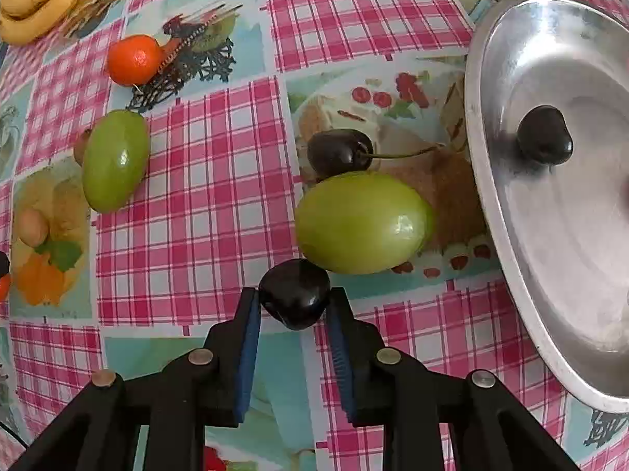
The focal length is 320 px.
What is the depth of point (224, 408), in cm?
6.3
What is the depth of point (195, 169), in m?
0.16
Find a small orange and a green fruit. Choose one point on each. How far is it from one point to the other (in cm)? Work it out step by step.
Small orange: at (134, 59), depth ≈ 16.0 cm
Green fruit: at (361, 221), depth ≈ 10.1 cm
Gap across the image ≈ 15.3 cm
Depth gap = 16.0 − 10.1 = 5.9 cm
Straight-line distance = √(gap across the image² + depth gap²) = √(15.3² + 5.9²) = 16.4 cm
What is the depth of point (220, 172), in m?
0.16
